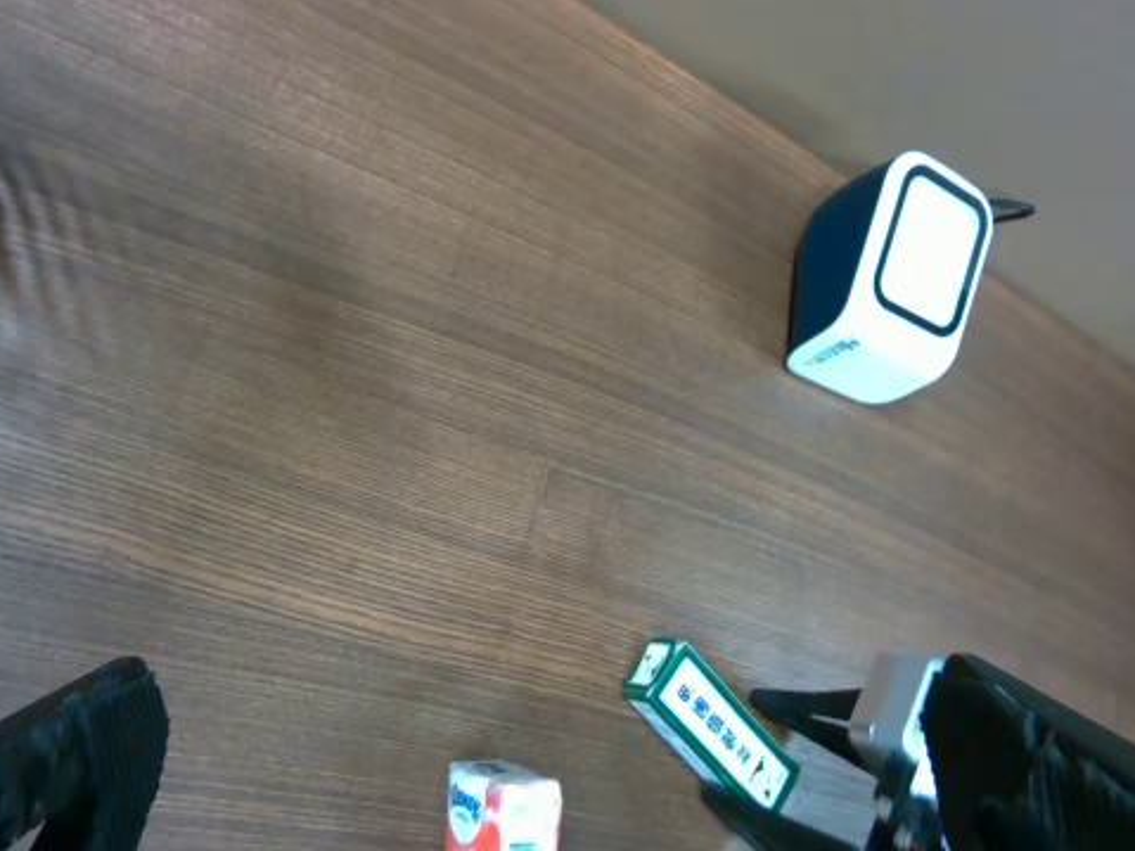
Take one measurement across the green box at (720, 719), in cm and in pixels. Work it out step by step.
Actual span ≈ 3.9 cm
Edge pixels: (683, 756), (741, 700)
Span in pixels = √((741 - 683)² + (756 - 700)²) = 81 px
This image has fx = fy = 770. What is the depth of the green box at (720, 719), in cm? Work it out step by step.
Distance = focal length × actual span / span in pixels = 770 × 3.9 / 81 = 37.1 cm
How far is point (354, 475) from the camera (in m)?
0.329
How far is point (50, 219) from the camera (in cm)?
29.6
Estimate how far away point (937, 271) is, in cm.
43.3
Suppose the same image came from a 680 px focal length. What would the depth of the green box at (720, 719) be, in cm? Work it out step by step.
Distance = focal length × actual span / span in pixels = 680 × 3.9 / 81 = 32.7 cm
